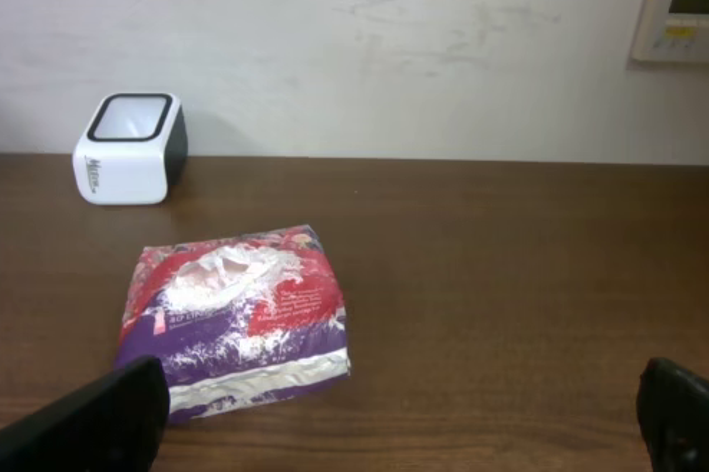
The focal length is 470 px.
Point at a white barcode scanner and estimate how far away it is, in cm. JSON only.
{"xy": [131, 149], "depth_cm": 47.3}
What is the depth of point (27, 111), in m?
0.580
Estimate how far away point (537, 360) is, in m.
0.328
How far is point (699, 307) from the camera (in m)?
0.388
